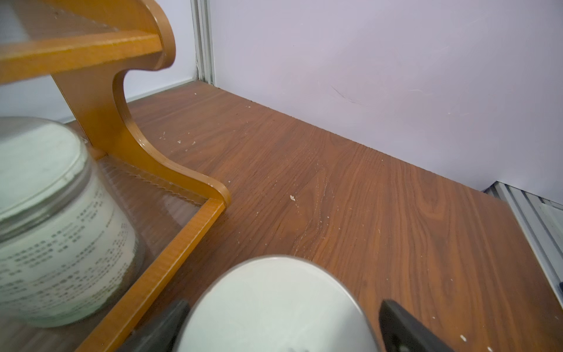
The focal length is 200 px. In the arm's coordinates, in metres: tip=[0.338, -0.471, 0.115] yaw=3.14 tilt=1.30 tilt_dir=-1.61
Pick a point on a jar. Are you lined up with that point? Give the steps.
Jar: at (73, 251)
Where the gripper would land if lowered vertically: (282, 303)
Gap right in the picture: about -0.114 m
Gap up in the picture: about 0.023 m
Picture right, in the arm's axes = (cos(yaw), sin(yaw)) = (cos(3.14), sin(3.14)) = (-1.000, 0.002)
Picture up, in the arm's axes = (-sin(yaw), cos(yaw)) = (-0.002, -1.000)
Move = gap right * picture right + gap up * picture up = -0.114 * (-1.000, 0.002) + 0.023 * (-0.002, -1.000) = (0.114, -0.023) m
Goal = tip + move = (0.338, -0.471) + (0.114, -0.023) = (0.452, -0.494) m
Length of the move = sqrt(0.114^2 + (-0.023)^2) = 0.116 m
Lined up (within 0.02 m)? 0.116 >= 0.02, so no
